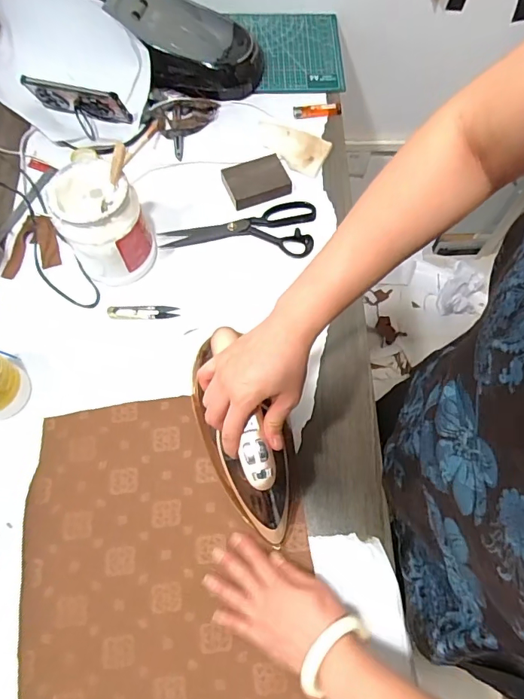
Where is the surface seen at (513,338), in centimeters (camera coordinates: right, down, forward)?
(12.5, -0.5, 22.3)

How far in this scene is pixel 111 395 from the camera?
0.760 meters

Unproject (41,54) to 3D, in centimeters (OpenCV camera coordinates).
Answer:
(-43.8, -58.5, 88.9)

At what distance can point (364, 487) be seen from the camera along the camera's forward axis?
0.584 meters

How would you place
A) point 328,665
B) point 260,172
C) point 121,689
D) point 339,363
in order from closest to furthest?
1. point 328,665
2. point 121,689
3. point 339,363
4. point 260,172

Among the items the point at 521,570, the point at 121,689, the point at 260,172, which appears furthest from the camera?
the point at 260,172

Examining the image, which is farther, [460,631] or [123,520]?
[123,520]

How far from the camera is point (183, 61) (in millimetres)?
847

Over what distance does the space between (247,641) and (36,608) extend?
0.251m

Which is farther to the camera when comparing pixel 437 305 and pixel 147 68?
pixel 437 305

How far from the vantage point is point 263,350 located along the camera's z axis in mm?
437

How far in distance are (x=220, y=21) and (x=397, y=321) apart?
3.359 feet

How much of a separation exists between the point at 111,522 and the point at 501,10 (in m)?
1.379

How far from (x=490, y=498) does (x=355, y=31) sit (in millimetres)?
1202

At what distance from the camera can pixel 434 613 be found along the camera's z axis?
41.7 centimetres

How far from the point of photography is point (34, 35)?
2.863 feet

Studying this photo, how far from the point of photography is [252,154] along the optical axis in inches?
32.99

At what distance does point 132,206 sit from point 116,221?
41 mm

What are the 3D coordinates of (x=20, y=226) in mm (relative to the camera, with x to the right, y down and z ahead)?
(-402, -205, 746)

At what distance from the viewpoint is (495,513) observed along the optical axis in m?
0.249

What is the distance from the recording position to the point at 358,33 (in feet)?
3.593

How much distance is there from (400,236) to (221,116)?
0.632 meters
